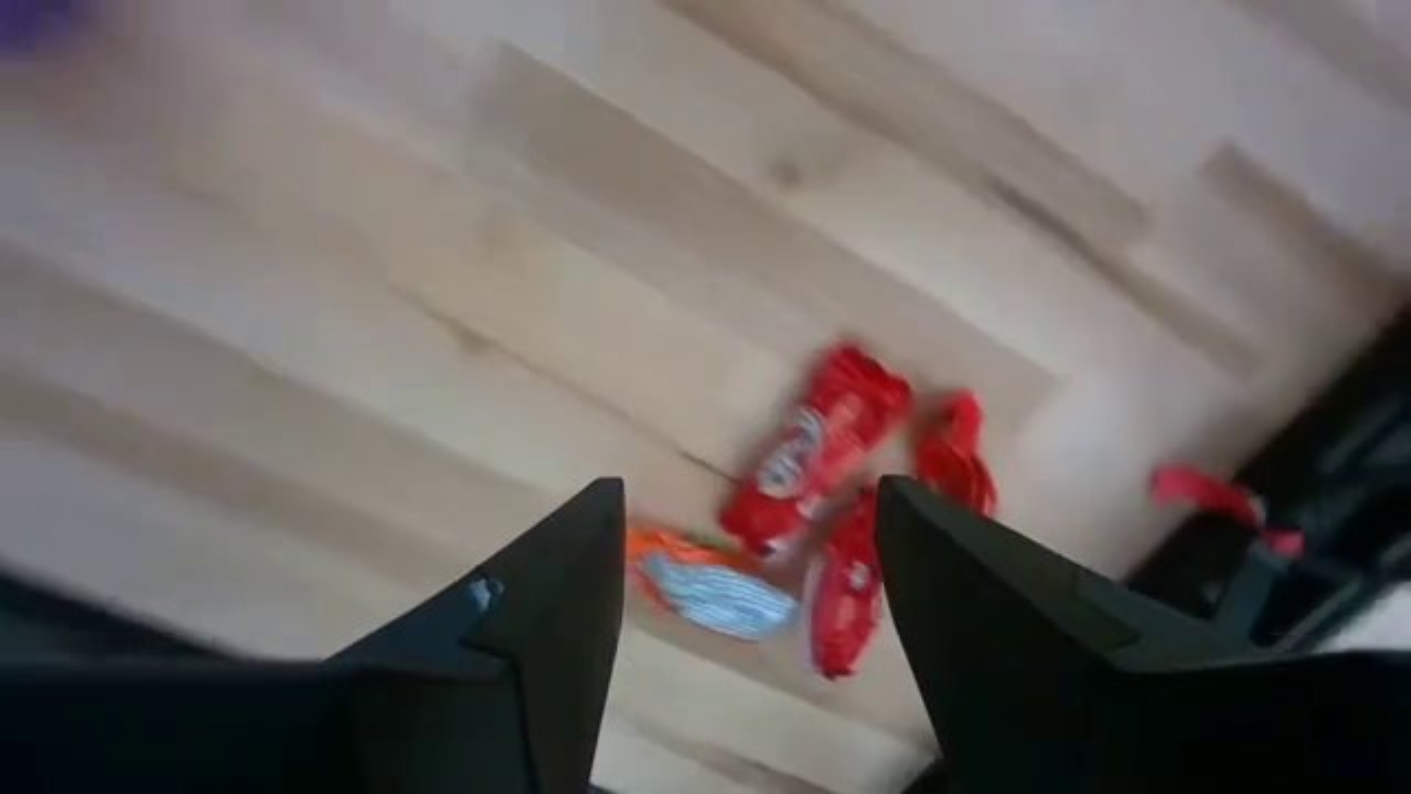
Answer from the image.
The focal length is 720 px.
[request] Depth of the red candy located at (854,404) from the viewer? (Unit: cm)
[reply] Approximately 24.3 cm.
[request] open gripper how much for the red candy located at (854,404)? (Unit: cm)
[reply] Looks like 2.8 cm.
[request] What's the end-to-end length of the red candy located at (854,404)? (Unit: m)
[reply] Around 0.083 m, longest side.
